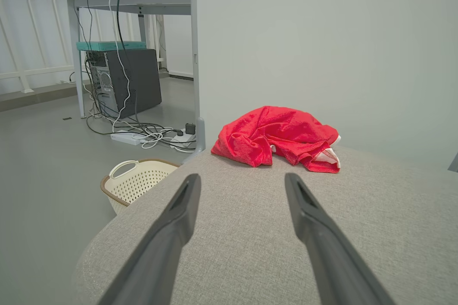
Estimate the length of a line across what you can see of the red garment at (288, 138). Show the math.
Actual span ≈ 24.4 cm
Edge pixels: (220, 133), (334, 142)
Span in the image = √((334 - 220)² + (142 - 133)²) = 114 px
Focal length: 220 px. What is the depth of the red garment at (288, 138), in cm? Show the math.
Distance from the camera = focal length × actual span / span in the image = 220 × 24.4 / 114 = 47.1 cm
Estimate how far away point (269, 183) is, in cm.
34.4
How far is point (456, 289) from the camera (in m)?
0.199
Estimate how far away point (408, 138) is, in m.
0.692
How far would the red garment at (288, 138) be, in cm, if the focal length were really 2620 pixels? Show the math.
Distance from the camera = focal length × actual span / span in the image = 2620 × 24.4 / 114 = 560.8 cm
